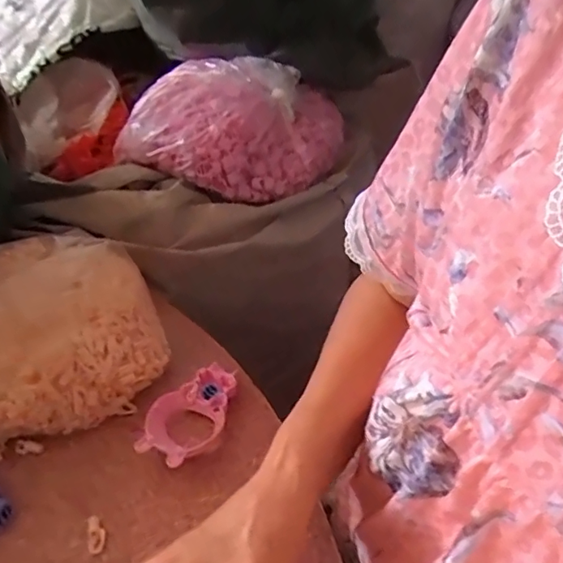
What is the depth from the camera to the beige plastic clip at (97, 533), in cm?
35.9
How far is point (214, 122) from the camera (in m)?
0.631
